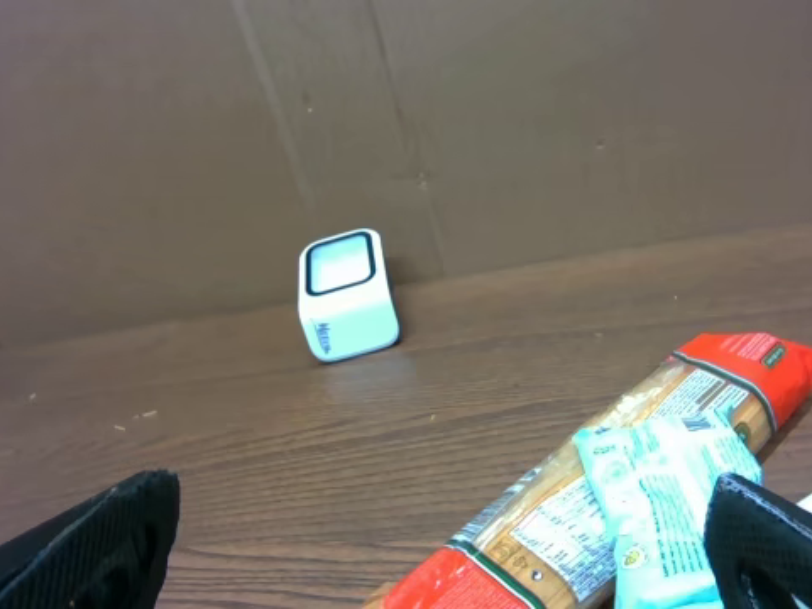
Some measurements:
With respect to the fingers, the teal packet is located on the right.
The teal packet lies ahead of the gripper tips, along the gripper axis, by 13 cm.
